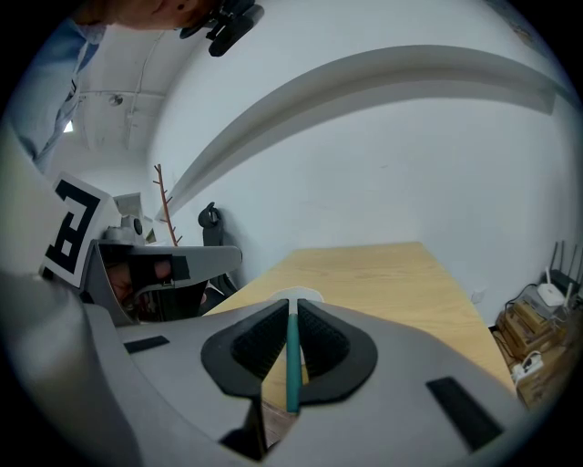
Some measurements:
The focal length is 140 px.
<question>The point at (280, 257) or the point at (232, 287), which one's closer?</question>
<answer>point at (280, 257)</answer>
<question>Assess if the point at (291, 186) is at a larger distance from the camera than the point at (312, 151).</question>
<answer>Yes.</answer>
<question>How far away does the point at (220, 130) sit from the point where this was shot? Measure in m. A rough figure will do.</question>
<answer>0.63</answer>
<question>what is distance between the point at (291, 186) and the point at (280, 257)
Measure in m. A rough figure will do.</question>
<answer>0.44</answer>
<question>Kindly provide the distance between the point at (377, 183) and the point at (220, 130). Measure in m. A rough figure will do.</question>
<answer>0.86</answer>
